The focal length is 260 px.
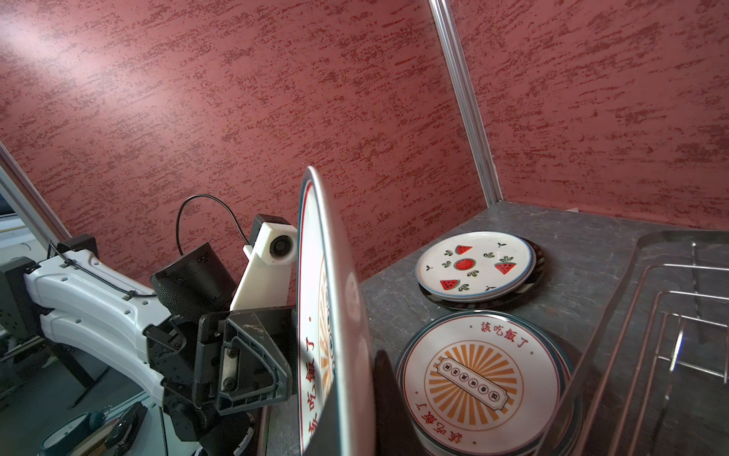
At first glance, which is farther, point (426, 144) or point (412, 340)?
point (426, 144)

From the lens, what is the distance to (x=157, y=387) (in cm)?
31.9

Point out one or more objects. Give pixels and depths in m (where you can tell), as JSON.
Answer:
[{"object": "watermelon plate", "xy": [473, 268], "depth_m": 0.482}, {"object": "silver wire dish rack", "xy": [670, 315]}]

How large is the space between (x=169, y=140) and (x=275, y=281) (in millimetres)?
531

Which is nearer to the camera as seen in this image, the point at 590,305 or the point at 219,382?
the point at 219,382

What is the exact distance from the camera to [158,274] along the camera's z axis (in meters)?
0.253

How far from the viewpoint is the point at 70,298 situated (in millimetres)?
317

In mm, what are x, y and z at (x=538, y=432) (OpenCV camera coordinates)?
(163, 180, 233)

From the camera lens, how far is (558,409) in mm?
233

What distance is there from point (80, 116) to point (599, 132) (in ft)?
3.357

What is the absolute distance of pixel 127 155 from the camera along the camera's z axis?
56.1 cm

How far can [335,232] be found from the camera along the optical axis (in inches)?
3.38

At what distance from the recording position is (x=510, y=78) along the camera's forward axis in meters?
0.587

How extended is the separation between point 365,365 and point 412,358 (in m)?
0.342

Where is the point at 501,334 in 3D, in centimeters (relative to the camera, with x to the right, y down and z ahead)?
(19.0, 14.2, 34.4)

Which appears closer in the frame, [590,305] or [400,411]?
[400,411]

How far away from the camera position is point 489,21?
1.872 ft

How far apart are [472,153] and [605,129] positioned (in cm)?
32.7
